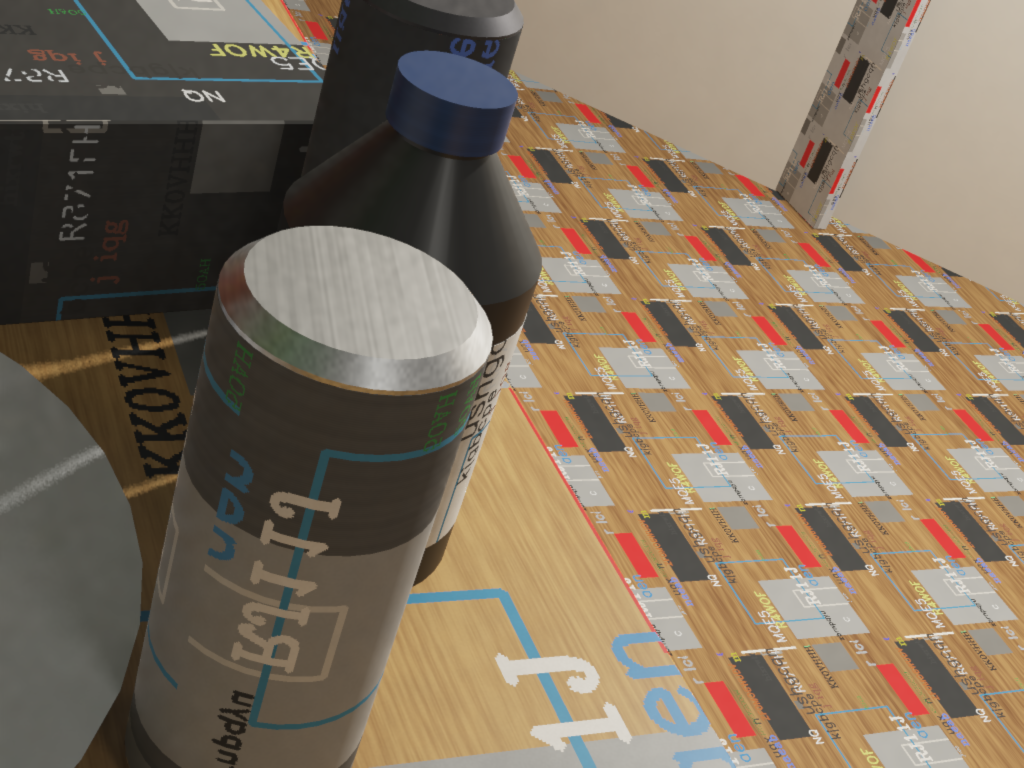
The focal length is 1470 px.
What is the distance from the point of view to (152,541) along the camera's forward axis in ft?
1.315

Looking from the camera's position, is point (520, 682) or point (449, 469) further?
point (520, 682)

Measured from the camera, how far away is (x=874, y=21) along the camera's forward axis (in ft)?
8.917

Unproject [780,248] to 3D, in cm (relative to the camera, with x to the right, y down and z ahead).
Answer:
(50.4, -25.4, 276.2)

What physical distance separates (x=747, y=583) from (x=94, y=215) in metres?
1.539

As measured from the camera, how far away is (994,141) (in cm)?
276.7

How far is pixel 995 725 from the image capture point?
1.806 metres

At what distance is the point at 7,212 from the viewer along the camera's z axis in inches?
17.16

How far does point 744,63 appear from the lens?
290.0cm

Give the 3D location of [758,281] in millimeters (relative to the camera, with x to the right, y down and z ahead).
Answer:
(439, -183, 2622)

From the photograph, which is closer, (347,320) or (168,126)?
(347,320)

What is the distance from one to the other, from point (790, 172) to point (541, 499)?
8.441 ft

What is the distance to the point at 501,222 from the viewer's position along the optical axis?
14.28 inches

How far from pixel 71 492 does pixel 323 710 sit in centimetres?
11.3

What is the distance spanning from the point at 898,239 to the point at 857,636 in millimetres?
1255

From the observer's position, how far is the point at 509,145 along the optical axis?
2.793 metres
